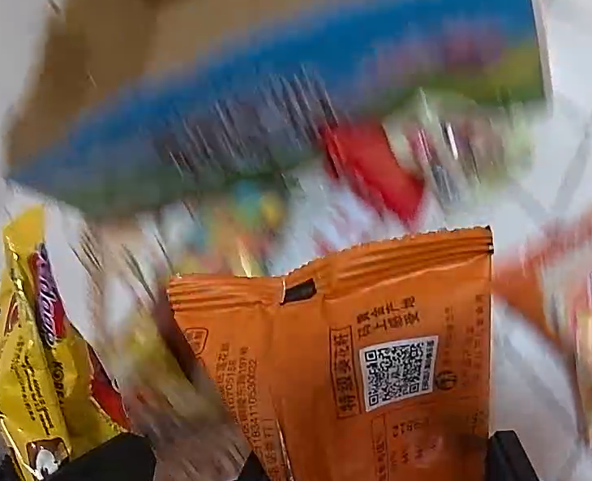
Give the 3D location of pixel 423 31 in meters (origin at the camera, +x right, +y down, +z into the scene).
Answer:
(0.050, -0.090, 0.195)

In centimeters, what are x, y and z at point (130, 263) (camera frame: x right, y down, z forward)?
(-12.9, 1.4, 37.4)

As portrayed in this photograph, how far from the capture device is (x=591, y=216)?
0.702 ft

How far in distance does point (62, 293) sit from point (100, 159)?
0.190 metres

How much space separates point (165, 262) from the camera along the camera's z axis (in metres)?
0.353

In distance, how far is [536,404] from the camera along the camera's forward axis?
20.1 centimetres

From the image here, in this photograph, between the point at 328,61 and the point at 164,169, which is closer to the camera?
the point at 328,61

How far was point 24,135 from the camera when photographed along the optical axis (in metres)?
0.304

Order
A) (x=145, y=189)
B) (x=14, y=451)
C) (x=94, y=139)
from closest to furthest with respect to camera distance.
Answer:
(x=14, y=451), (x=94, y=139), (x=145, y=189)

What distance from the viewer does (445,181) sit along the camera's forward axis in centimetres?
26.0

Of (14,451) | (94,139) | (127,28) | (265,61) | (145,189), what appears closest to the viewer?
(14,451)

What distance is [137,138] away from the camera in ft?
0.880

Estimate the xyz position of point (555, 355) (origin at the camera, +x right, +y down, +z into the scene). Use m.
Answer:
(0.118, 0.051, 0.203)

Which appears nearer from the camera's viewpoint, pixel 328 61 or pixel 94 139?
pixel 328 61

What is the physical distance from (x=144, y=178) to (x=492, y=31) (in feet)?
0.722

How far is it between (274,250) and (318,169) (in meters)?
0.056

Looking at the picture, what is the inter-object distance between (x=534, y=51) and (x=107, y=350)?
34.8cm

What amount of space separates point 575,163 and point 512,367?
11.1 centimetres

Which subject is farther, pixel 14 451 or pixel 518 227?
pixel 518 227

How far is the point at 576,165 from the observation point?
0.740 ft

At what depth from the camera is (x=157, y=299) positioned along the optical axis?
34.9 centimetres

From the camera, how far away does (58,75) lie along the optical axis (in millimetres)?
340

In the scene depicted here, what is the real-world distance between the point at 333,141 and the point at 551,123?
12.1cm
